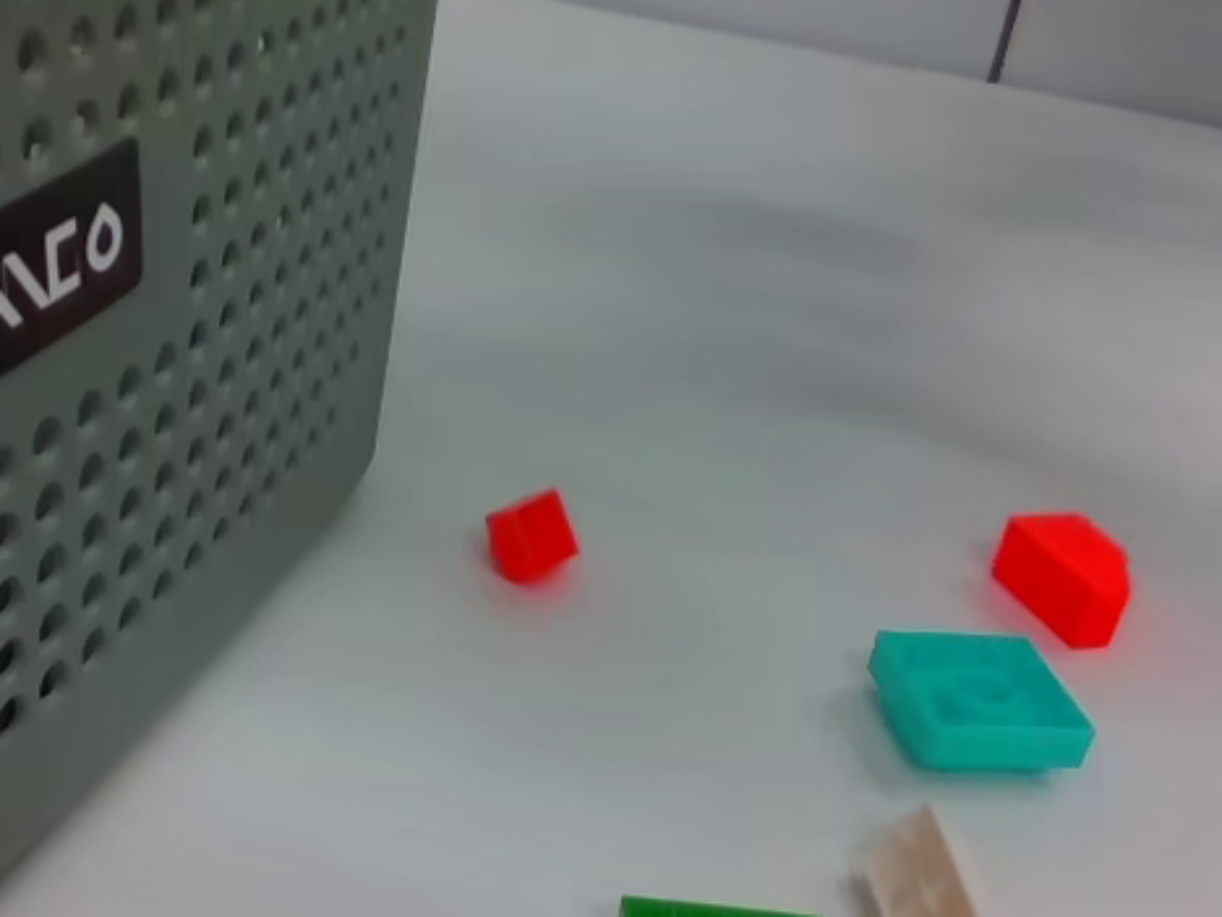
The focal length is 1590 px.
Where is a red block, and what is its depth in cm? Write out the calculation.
Pixel: (1061, 563)
Edge pixels: (1010, 519), (1118, 618)
Span in pixels = √((1118 - 1010)² + (618 - 519)²) = 147 px
Physical span ≈ 3.2 cm
Distance = focal length · physical span / span in pixels = 1590 · 3.2 / 147 = 34.6 cm
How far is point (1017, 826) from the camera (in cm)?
29.4
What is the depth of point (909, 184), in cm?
63.3
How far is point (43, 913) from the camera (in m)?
0.250
